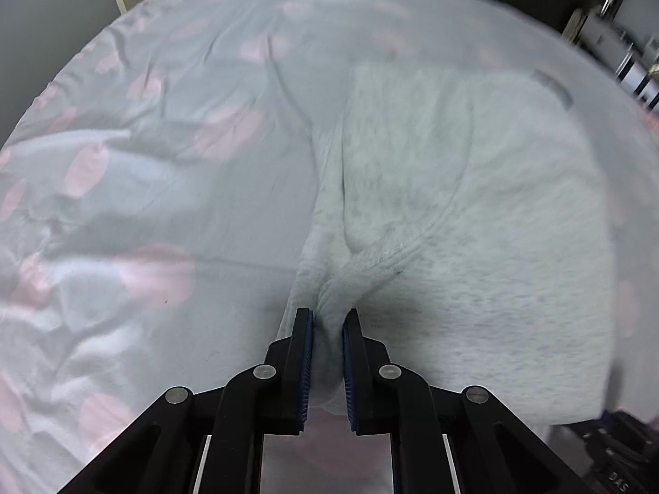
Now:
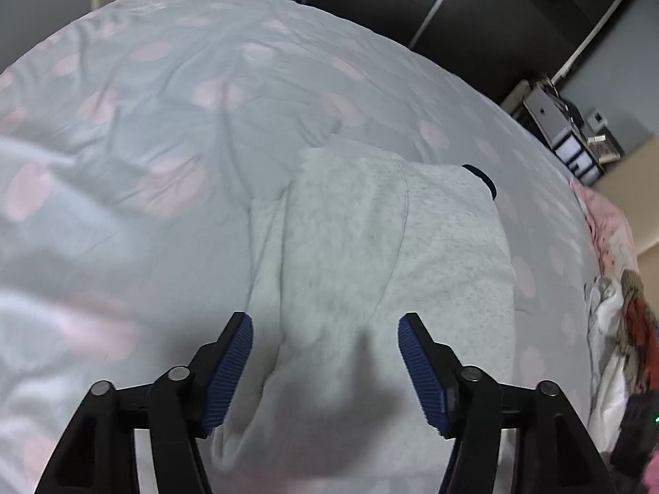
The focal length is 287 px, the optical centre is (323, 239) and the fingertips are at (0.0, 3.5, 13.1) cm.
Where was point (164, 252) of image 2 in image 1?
[225, 190]
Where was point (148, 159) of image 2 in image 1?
[202, 113]
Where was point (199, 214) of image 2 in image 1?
[259, 150]
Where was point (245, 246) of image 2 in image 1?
[309, 172]
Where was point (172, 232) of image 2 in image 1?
[232, 171]
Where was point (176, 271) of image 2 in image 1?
[238, 205]
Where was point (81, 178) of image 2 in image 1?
[138, 144]
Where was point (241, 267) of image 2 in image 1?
[306, 192]
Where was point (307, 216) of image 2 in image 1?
[364, 123]
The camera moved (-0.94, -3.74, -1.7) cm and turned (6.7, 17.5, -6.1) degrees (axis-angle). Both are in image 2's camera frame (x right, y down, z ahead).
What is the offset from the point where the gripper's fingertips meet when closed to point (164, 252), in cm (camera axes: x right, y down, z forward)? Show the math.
Match in image 1: (225, 190)
Lens distortion: too large to triangulate
Estimated depth ≈ 20.4 cm
Right of the camera ≈ -12.7 cm
Down from the camera ≈ 1.0 cm
Offset = (right, down, depth) − fingertips = (-12.7, 1.0, 20.4) − (0.0, 3.5, 13.1) = (-12.7, -2.5, 7.3) cm
Would the fingertips close on that exact spot? no
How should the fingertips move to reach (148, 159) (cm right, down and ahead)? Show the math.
Match in image 1: (202, 113)
Lens distortion: too large to triangulate
Estimated depth ≈ 23.6 cm
Right of the camera ≈ -17.3 cm
Down from the camera ≈ -7.9 cm
Offset = (right, down, depth) − fingertips = (-17.3, -7.9, 23.6) − (0.0, 3.5, 13.1) = (-17.3, -11.4, 10.5) cm
Would the fingertips close on that exact spot? no
